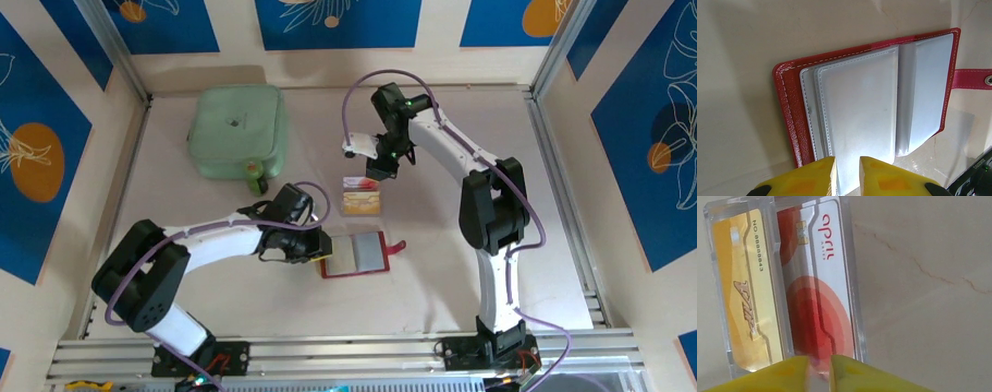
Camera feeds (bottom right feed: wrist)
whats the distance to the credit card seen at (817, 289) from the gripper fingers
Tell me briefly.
Around 4.7 cm, I'd say.
